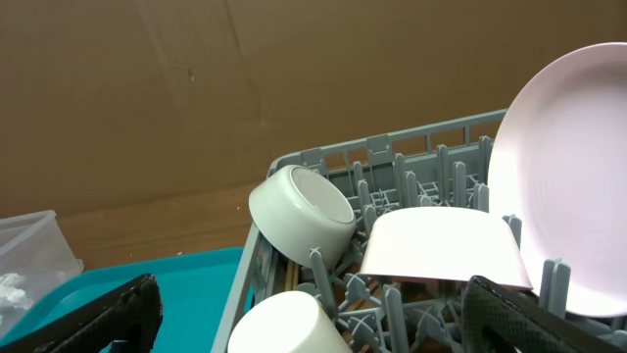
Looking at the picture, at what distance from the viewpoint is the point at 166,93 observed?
23.20 inches

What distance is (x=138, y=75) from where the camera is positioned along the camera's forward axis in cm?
57.9

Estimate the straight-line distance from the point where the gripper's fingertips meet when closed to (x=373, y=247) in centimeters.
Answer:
14.8

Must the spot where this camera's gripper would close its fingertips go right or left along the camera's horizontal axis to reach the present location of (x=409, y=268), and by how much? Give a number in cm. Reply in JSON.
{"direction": "right", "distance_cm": 6.3}

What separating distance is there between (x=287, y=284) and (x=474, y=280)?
25.8cm

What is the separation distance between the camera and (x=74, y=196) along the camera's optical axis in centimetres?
70.4

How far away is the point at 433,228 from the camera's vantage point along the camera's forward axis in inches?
8.35

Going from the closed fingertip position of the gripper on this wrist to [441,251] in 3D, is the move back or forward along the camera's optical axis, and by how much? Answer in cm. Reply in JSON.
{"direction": "forward", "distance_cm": 10.4}

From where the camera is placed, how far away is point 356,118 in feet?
1.921

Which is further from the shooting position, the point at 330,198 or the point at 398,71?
the point at 398,71

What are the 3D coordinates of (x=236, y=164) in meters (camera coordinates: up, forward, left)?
(0.022, 0.642, 0.149)

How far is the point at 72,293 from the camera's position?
1.415 ft

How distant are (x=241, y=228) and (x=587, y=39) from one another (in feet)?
2.072

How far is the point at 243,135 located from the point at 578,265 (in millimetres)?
524

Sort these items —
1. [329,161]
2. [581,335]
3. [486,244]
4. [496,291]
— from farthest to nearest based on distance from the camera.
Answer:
[329,161]
[486,244]
[496,291]
[581,335]

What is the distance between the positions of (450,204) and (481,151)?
80 mm

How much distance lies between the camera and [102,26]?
0.547 meters

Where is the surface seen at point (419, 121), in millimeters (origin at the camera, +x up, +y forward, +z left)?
(99, 580, -199)

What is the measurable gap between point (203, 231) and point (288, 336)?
1.289 ft

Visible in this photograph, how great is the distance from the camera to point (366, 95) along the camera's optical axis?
0.567 m

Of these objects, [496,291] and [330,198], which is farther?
[330,198]

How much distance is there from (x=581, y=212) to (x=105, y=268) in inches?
21.44

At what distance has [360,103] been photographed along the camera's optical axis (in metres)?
0.573

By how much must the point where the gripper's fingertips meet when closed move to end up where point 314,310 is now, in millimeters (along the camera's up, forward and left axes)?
(-39, 78, -3)

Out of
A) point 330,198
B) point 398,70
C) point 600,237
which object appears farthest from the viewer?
point 398,70

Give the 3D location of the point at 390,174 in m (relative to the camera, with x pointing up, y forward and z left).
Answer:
(0.002, 0.450, -0.113)
